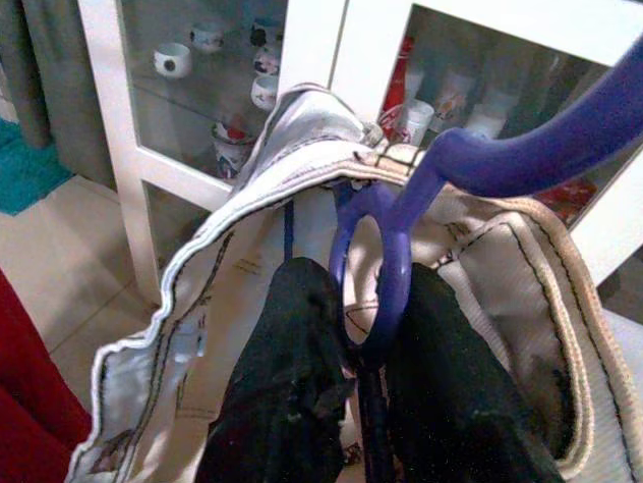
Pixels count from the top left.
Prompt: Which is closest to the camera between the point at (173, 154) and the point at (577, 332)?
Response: The point at (577, 332) is closest.

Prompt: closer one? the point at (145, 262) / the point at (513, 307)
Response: The point at (513, 307) is closer.

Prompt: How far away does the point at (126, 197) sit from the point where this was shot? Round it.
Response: The point at (126, 197) sits about 29 inches away.

